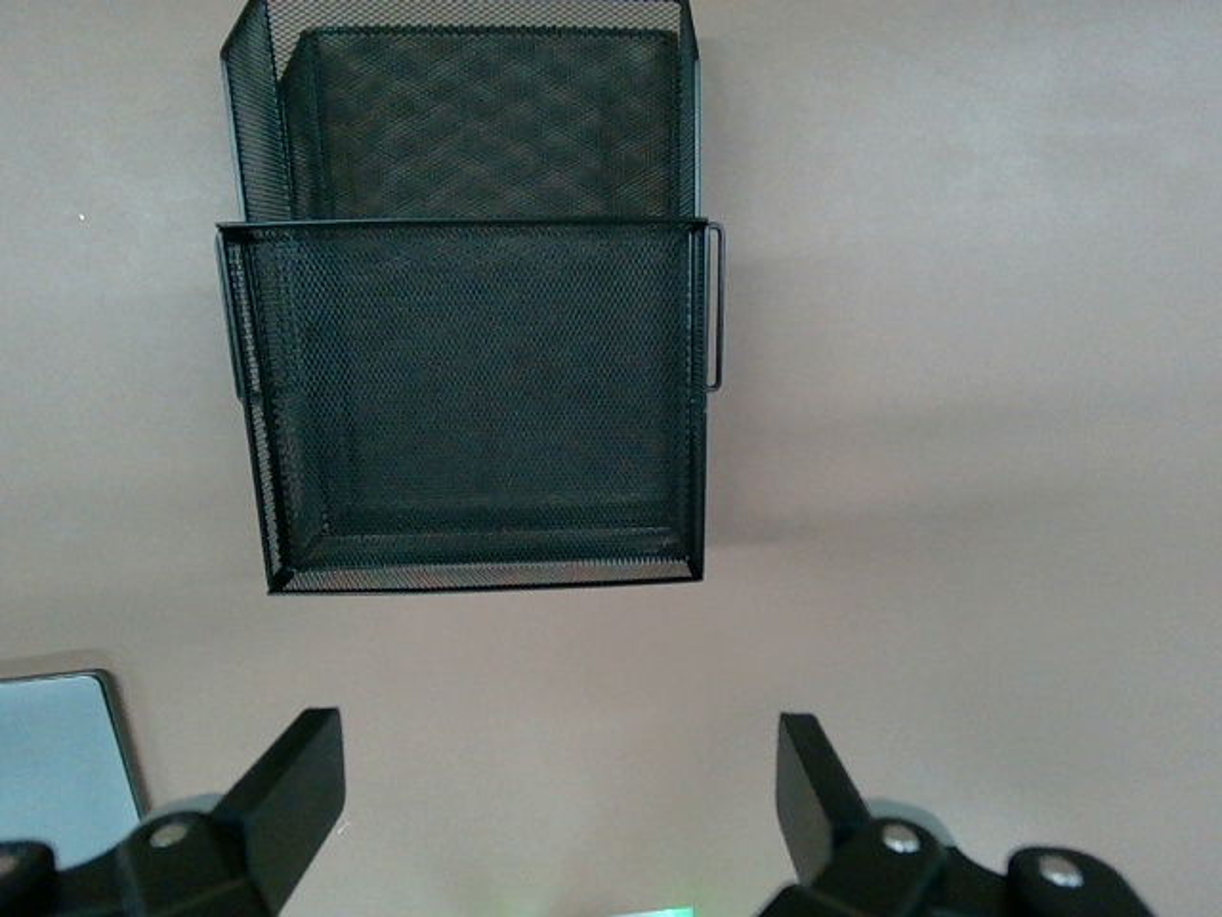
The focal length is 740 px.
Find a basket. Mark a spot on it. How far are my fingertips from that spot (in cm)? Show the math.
Where the fingertips would meet: pixel (567, 730), depth ≈ 16.4 cm
Basket: pixel (468, 266), depth ≈ 44.6 cm
Ahead = object depth − fingertip depth = 44.6 − 16.4 = 28.2 cm
Right of the fingertips ≈ -7.8 cm
Down from the fingertips ≈ -17.7 cm
Distance = √(ahead² + right² + down²) = √(28.2² + (-7.8)² + (-17.7)²) = 34.2 cm
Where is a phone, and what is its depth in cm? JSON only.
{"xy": [73, 797], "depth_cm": 59.2}
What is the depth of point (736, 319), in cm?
53.9
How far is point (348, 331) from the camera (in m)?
0.493
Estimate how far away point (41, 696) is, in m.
0.570
